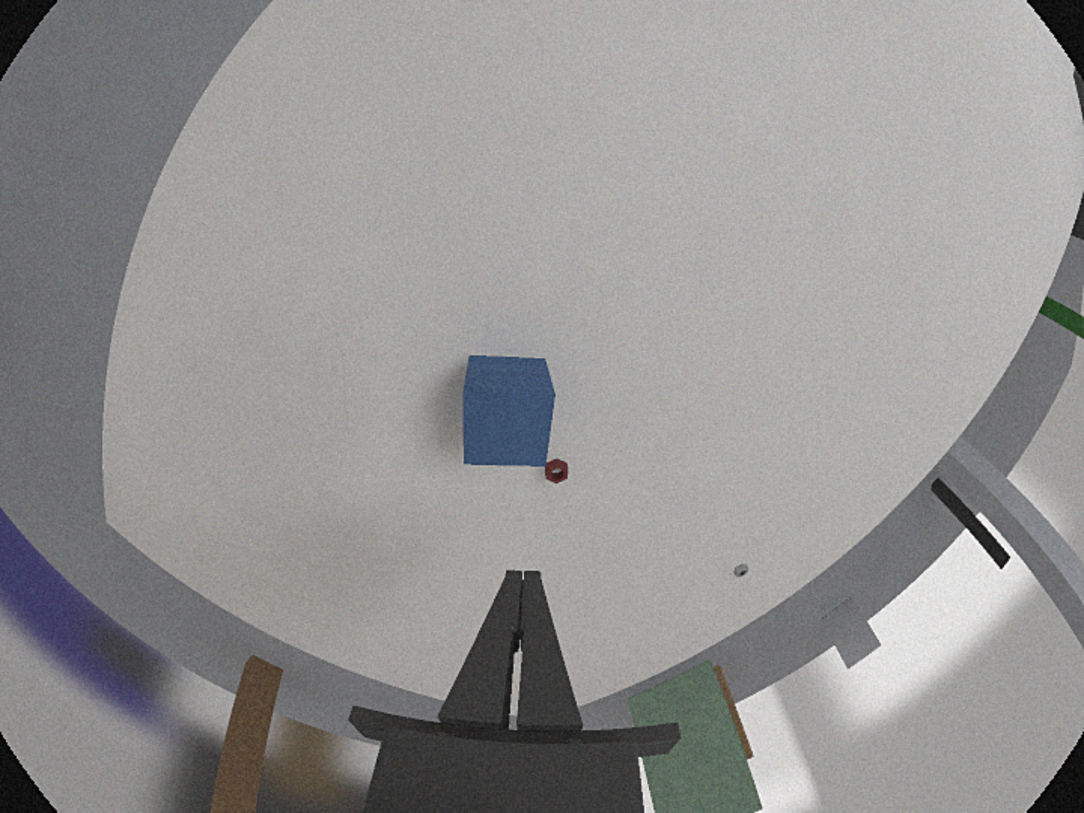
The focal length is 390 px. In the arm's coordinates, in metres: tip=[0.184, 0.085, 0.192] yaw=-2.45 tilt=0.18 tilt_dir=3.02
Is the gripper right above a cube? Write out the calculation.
Cube: at (508, 411)
Spot straight below the gripper: (512, 444)
Error right in the picture ≈ -0.001 m
Error up in the picture ≈ 0.045 m
Picture right, in the arm's axes = (cos(yaw), sin(yaw)) = (cos(-2.45), sin(-2.45)) = (-0.770, -0.638)
Picture up, in the arm's axes = (-sin(yaw), cos(yaw)) = (0.638, -0.770)
Move = error right * picture right + error up * picture up = -0.001 * (-0.770, -0.638) + 0.045 * (0.638, -0.770) = (0.029, -0.034) m
New position = tip + move = (0.184, 0.085) + (0.029, -0.034) = (0.213, 0.051) m
Distance to move = sqrt(0.029^2 + (-0.034)^2) = 0.045 m
Lined up (within 0.02 m)? 0.045 >= 0.02, so no
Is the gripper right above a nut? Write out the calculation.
Nut: at (559, 475)
Spot straight below the gripper: (512, 444)
Error right in the picture ≈ 0.027 m
Error up in the picture ≈ -0.022 m
Picture right, in the arm's axes = (cos(yaw), sin(yaw)) = (cos(-2.45), sin(-2.45)) = (-0.770, -0.638)
Picture up, in the arm's axes = (-sin(yaw), cos(yaw)) = (0.638, -0.770)
Move = error right * picture right + error up * picture up = 0.027 * (-0.770, -0.638) + (-0.022) * (0.638, -0.770) = (-0.035, 0.000) m
New position = tip + move = (0.184, 0.085) + (-0.035, 0.000) = (0.149, 0.085) m
Distance to move = sqrt((-0.035)^2 + 0.000^2) = 0.035 m
Lined up (within 0.02 m)? 0.035 >= 0.02, so no
